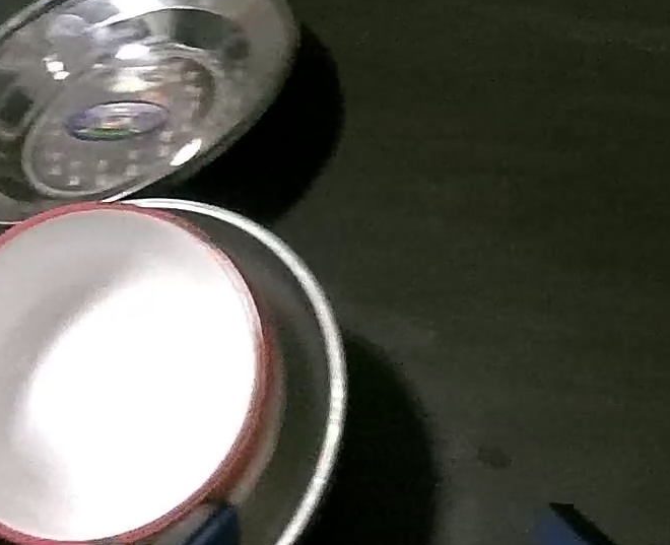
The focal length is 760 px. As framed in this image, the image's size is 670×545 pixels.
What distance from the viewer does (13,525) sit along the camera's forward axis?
0.497 feet

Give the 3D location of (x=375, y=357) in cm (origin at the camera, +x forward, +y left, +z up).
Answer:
(23.0, -1.2, -2.6)

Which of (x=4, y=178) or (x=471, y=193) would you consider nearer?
(x=471, y=193)

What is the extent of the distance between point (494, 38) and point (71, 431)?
238mm

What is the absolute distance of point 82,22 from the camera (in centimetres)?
33.0

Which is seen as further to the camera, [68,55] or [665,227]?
[68,55]

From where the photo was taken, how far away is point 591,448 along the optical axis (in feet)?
0.662

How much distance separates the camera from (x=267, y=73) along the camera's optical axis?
270 millimetres

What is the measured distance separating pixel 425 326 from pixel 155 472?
10.7cm

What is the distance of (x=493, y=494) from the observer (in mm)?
199

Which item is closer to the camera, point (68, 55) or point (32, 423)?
point (32, 423)

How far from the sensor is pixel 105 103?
0.311 metres

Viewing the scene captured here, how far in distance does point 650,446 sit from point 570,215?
0.284 feet

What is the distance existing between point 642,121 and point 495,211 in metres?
0.075

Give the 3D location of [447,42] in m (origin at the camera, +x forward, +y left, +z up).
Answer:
(0.313, -0.047, 0.100)

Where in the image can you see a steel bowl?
(314, 384)

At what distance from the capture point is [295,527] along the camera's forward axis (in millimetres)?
150

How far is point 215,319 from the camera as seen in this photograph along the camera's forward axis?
0.168 meters
